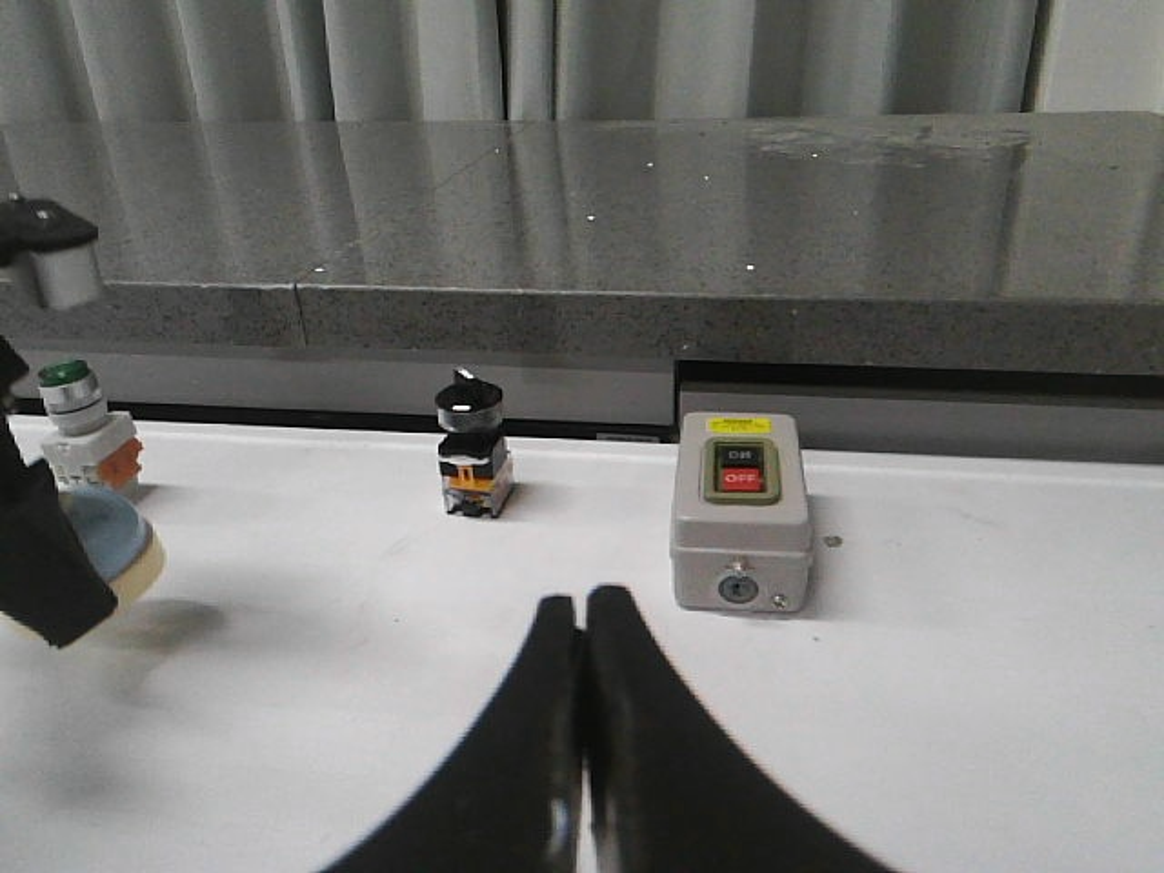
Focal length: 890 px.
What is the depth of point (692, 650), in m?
0.37
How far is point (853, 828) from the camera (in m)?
0.30
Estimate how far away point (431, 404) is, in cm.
56.0
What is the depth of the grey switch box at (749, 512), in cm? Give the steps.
True size ~ 5.6 cm
Opposite edges: (672, 512), (808, 512)
Size in pixels = 808 - 672 = 136 px
Depth = focal length * true size / size in pixels = 890 * 5.6 / 136 = 36.6 cm
